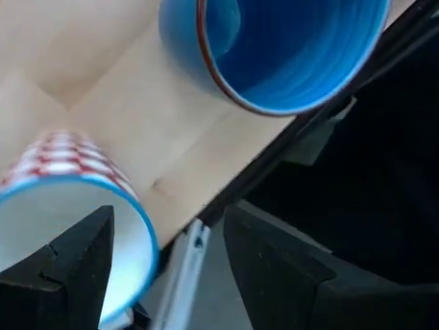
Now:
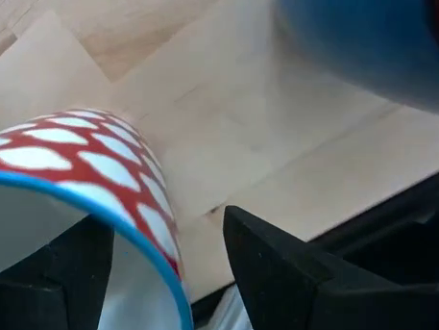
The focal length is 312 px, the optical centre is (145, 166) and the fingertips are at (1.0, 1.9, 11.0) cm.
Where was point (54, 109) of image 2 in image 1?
[32, 138]
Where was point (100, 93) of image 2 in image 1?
[61, 119]
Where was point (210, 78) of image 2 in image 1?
[134, 96]
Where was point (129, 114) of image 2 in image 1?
[85, 129]
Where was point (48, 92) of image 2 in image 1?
[24, 127]
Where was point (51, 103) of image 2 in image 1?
[28, 134]
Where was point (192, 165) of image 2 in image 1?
[135, 155]
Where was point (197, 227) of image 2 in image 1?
[148, 196]
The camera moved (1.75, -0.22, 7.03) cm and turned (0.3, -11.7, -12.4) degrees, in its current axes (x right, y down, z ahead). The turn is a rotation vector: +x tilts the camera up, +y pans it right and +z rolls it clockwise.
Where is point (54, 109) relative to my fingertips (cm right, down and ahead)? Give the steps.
Match in image 1: (32, 138)
Lens distortion: small
Corrected for the turn = (32, 138) rotated by (-0.3, 11.7, 12.4) degrees = (107, 125)
Shift in x = 107 - 54 = 53 px
Pixels from centre = 107 - 145 = -38 px
Depth = (focal length * move right - pixels from centre * move ahead) / shift = (312 * 1.75 - (-38) * 7.03) / 53 = (546 - (-267.14)) / 53 = 813.14 / 53 = 15.3 cm
Right of the camera = (x - centre x) * depth / focal length = (54 - 145) * 15.3 / 312 = -4.5 cm
Down from the camera = (y - centre y) * depth / focal length = (109 - 166) * 15.3 / 312 = -2.8 cm
Offset = (right, down, depth) - fingertips = (-4.5, -2.8, 15.3) - (1.0, 1.9, 11.0) = (-5.5, -4.7, 4.3) cm
Between the fingers? no
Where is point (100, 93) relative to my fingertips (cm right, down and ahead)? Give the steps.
Match in image 1: (61, 119)
Lens distortion: small
Corrected for the turn = (61, 119) rotated by (-0.3, 11.7, 12.4) degrees = (138, 112)
Shift in x = 138 - 100 = 38 px
Pixels from centre = 138 - 145 = -7 px
Depth = (focal length * move right - pixels from centre * move ahead) / shift = (312 * 1.75 - (-7) * 7.03) / 38 = (546 - (-49.21)) / 38 = 595.21 / 38 = 15.7 cm
Right of the camera = (x - centre x) * depth / focal length = (100 - 145) * 15.7 / 312 = -2.3 cm
Down from the camera = (y - centre y) * depth / focal length = (93 - 166) * 15.7 / 312 = -3.7 cm
Offset = (right, down, depth) - fingertips = (-2.3, -3.7, 15.7) - (1.0, 1.9, 11.0) = (-3.3, -5.6, 4.7) cm
Between the fingers? no
